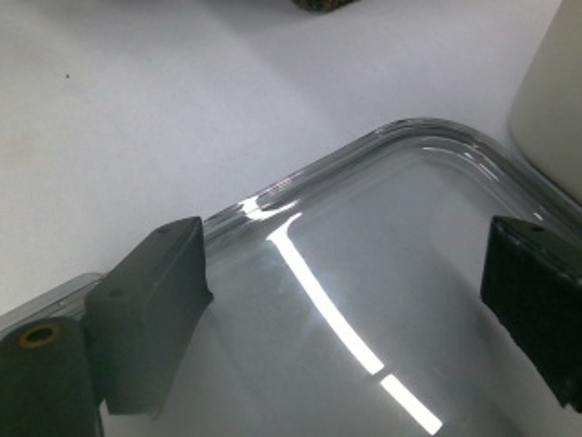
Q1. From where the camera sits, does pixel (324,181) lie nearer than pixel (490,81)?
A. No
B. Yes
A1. B

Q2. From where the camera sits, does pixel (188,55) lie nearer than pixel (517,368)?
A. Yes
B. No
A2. B

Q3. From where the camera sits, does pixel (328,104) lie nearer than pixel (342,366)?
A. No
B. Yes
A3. A

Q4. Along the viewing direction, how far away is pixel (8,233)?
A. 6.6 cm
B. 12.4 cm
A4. B

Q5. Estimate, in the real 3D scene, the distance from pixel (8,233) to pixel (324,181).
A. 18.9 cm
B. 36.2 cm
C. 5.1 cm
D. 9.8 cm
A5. D

